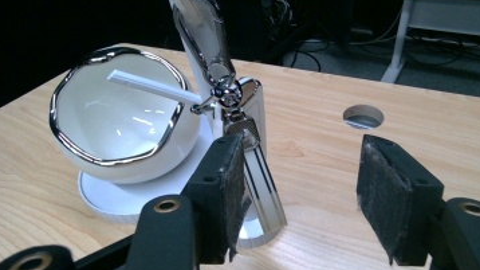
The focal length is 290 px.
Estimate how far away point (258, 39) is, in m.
1.585
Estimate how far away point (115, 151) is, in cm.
31.1
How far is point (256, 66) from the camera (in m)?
0.485
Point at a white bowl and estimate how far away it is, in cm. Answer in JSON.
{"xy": [125, 130], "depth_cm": 32.2}
